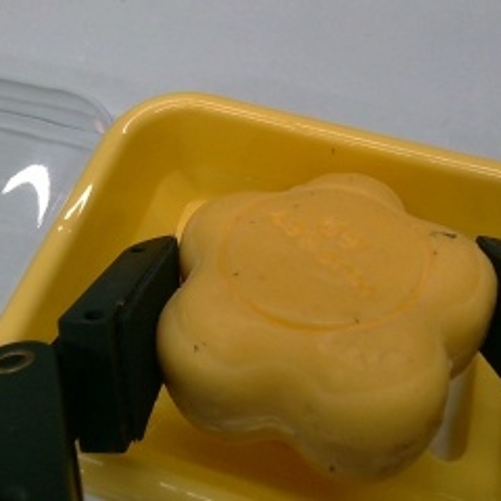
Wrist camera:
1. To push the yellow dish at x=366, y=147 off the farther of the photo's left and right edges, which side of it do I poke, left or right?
right
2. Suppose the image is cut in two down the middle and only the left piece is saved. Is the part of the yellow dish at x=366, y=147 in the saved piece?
no
